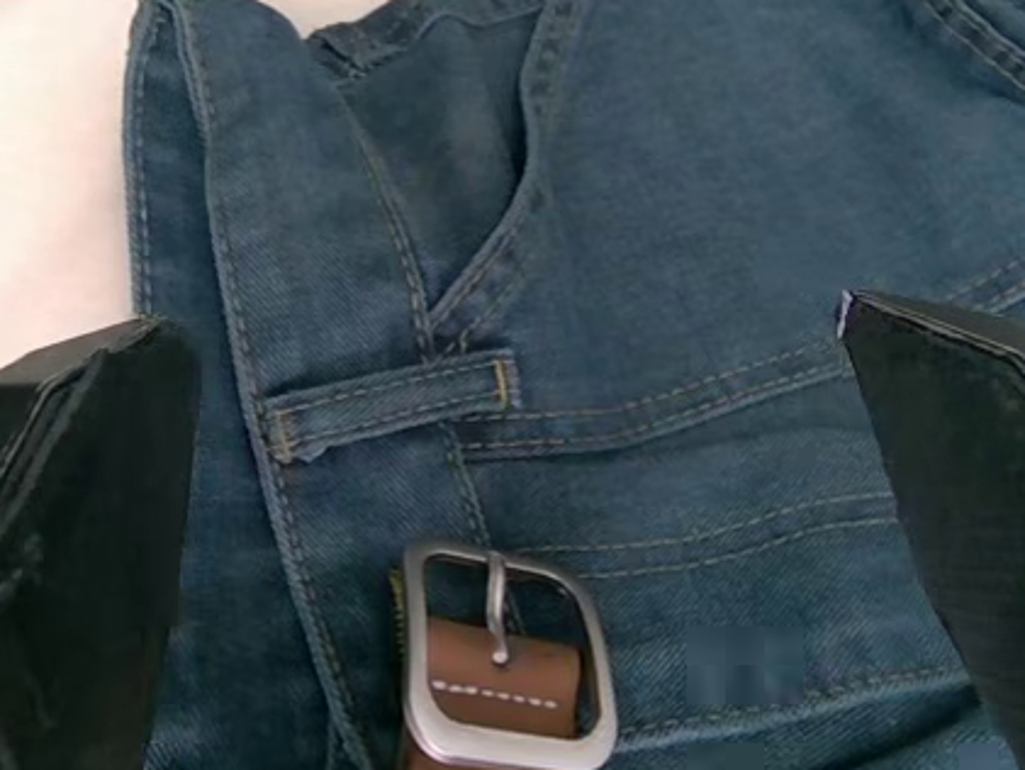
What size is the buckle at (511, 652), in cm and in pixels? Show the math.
Physical span ≈ 3.9 cm
Endpoints: (511, 559), (511, 768)
Apparent span = 768 − 559 = 209 px
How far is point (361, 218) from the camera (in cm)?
22.8
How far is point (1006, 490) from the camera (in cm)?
7.3
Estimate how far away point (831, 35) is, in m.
0.299
